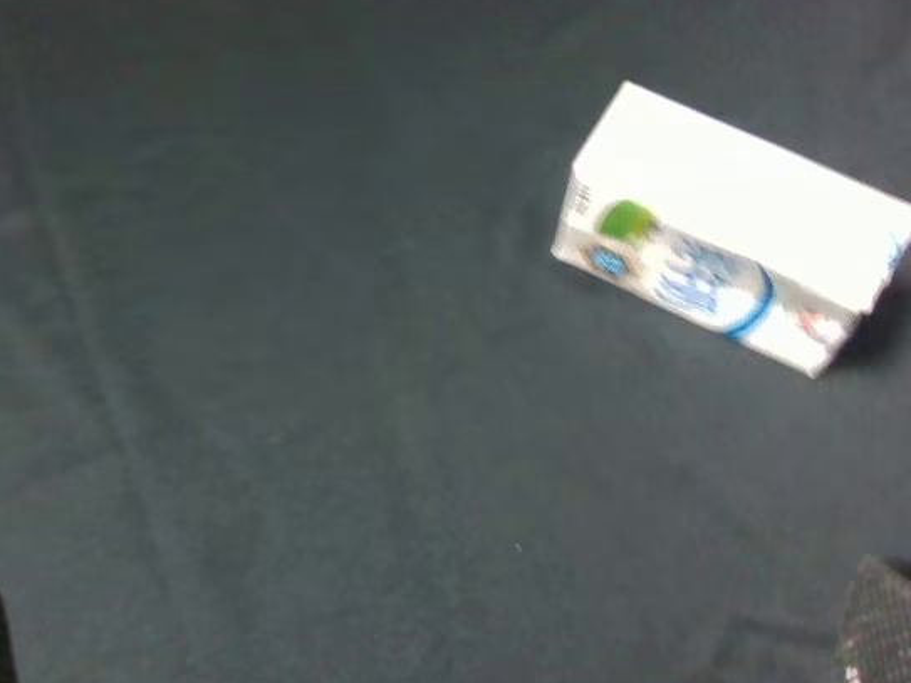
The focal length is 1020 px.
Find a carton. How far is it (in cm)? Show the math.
Location: (715, 224)
Edges: (573, 161), (877, 297)
Size in the image = √((877 − 573)² + (297 − 161)²) = 333 px
Real size ≈ 10.4 cm
Distance = focal length × real size / size in the image = 1020 × 10.4 / 333 = 31.9 cm
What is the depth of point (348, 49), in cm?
43.7
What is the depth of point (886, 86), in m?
0.416
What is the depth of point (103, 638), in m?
0.361
